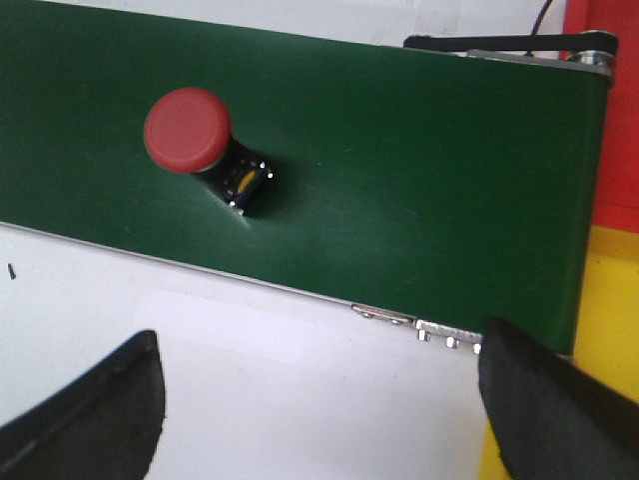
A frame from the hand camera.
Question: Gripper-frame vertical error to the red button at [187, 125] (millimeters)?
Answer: Up 37 millimeters.

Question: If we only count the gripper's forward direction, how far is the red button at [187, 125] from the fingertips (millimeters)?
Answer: 122 millimeters.

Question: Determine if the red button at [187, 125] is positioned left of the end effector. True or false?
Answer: True.

